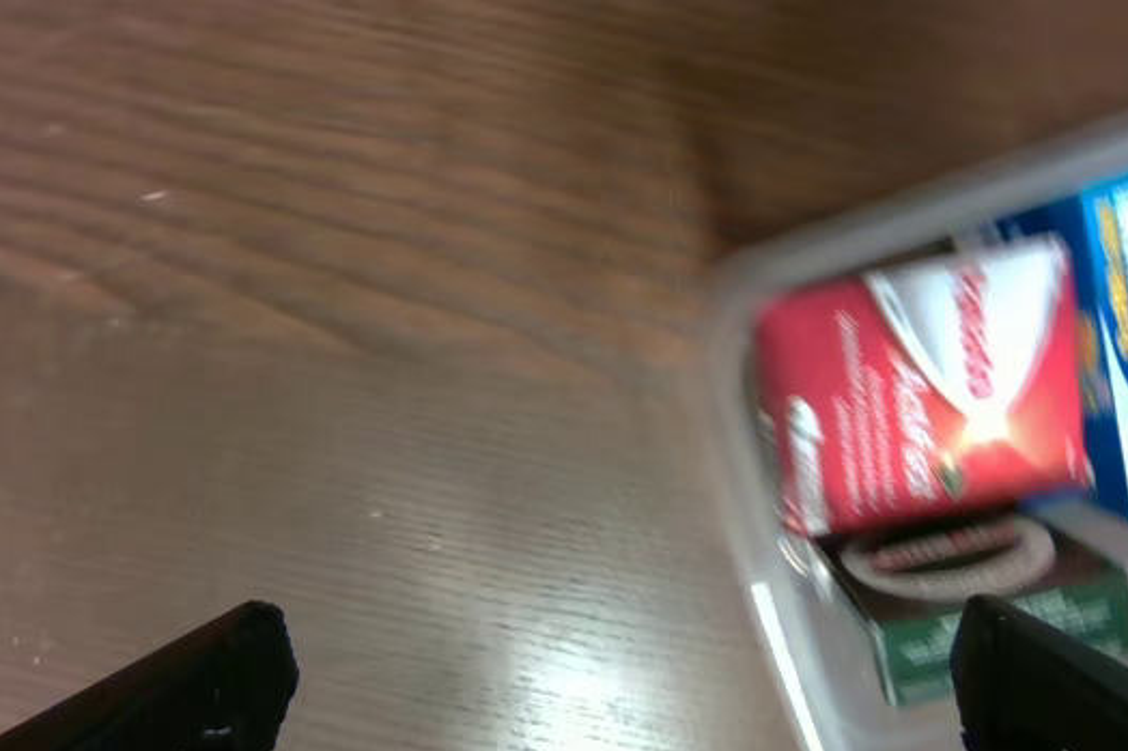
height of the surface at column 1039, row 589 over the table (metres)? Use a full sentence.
Relative to the table, the height of the surface at column 1039, row 589 is 0.062 meters.
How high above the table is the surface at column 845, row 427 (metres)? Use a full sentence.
Relative to the table, the height of the surface at column 845, row 427 is 0.034 meters.
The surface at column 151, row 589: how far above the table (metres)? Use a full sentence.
Relative to the table, the height of the surface at column 151, row 589 is 0.000 meters.
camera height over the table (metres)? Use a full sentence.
The camera is 0.229 meters above the table.
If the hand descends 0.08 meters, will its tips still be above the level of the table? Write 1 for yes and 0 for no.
1
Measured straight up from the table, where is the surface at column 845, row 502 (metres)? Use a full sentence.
The surface at column 845, row 502 is 0.033 meters above the table.
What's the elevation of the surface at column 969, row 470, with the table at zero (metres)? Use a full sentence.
Measured up from the table, the surface at column 969, row 470 is at 0.034 meters.
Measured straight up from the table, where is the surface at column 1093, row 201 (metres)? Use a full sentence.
Measured up from the table, the surface at column 1093, row 201 is at 0.031 meters.
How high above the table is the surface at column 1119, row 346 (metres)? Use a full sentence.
Relative to the table, the height of the surface at column 1119, row 346 is 0.031 meters.
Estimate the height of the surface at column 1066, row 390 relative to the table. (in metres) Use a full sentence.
Relative to the table, the height of the surface at column 1066, row 390 is 0.035 meters.
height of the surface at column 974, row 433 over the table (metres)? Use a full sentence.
The surface at column 974, row 433 is 0.035 meters above the table.
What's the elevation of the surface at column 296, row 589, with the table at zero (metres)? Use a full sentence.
Measured up from the table, the surface at column 296, row 589 is at 0.000 meters.
